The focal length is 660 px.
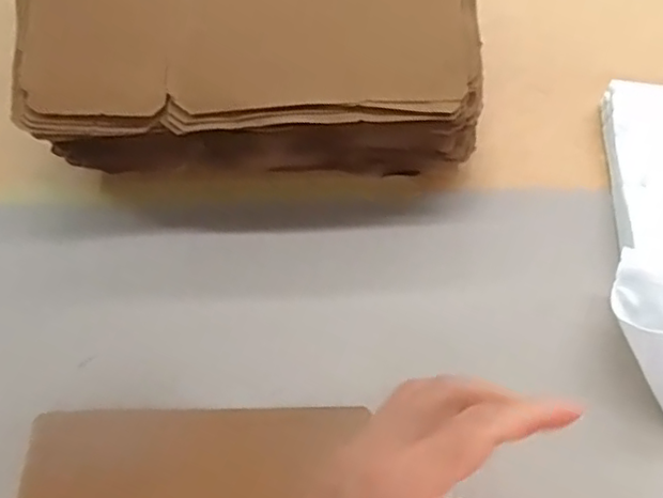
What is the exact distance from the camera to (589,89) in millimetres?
480

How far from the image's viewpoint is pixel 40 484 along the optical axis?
14.24 inches

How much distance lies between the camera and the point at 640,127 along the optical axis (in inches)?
17.04

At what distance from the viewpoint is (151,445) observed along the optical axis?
0.375m

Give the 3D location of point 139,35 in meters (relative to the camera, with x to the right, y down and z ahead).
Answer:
(-0.105, -0.118, 0.419)

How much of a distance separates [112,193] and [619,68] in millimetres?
371

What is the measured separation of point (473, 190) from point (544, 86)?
102 mm

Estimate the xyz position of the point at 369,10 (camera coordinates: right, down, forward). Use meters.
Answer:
(0.028, -0.143, 0.429)

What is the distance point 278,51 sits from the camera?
423 millimetres

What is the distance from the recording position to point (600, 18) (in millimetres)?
507

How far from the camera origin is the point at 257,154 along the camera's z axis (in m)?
0.448

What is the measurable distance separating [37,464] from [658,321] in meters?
0.356

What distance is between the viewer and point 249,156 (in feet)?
1.478

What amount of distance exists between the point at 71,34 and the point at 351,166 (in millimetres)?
171

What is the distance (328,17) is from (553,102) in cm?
17.0

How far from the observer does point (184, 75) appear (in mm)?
420

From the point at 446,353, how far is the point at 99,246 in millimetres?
237

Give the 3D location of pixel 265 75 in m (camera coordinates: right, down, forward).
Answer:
(-0.035, -0.100, 0.421)
